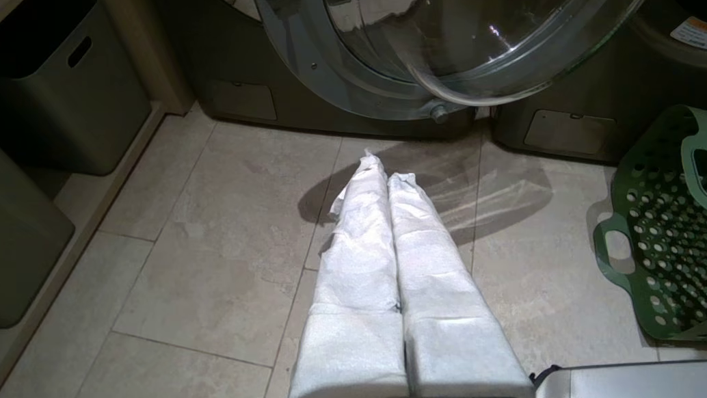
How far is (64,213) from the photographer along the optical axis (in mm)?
1020

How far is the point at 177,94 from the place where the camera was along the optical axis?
1.208 meters

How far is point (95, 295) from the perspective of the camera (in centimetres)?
96.3

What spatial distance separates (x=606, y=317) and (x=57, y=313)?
1.139m

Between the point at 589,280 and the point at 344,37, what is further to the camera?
the point at 589,280

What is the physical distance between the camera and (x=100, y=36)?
94.1cm

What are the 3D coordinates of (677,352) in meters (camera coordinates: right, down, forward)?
(0.601, 0.285, 0.828)

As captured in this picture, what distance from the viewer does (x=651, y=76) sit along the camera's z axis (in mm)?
855

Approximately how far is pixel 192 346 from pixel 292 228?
33.2 centimetres

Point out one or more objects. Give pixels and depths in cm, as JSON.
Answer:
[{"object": "basket", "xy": [693, 241], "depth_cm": 88.8}]

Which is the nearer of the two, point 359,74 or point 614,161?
point 359,74

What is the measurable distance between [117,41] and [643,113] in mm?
1172

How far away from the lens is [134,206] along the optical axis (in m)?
1.101

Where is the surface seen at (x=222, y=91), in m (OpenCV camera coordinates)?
(-0.336, -0.275, 1.133)

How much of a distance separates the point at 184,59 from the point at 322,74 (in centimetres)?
64.9

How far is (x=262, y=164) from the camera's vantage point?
1163mm

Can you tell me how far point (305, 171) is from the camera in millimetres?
1138

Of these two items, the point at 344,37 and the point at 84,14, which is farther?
the point at 84,14
